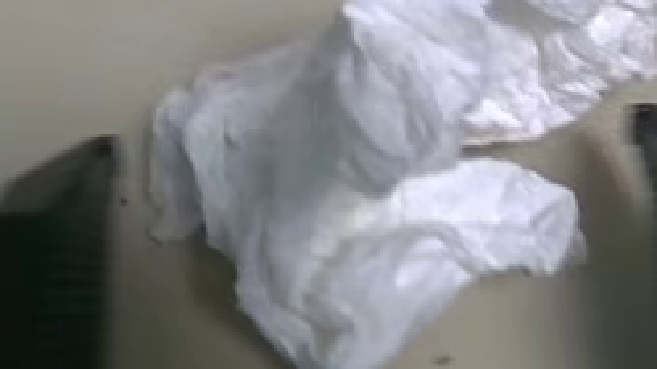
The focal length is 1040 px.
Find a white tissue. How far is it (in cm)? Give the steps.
Position in the image: (315, 154)
Opposite edges: (331, 26), (546, 273)
Size in the image = sqrt((546 - 331)^2 + (273 - 26)^2) = 327 px
Actual size ≈ 3.9 cm
Depth = focal length * actual size / size in the image = 1040 * 3.9 / 327 = 12.4 cm
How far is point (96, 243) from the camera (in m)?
0.119
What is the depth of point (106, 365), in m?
0.121
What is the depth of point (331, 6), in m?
0.158
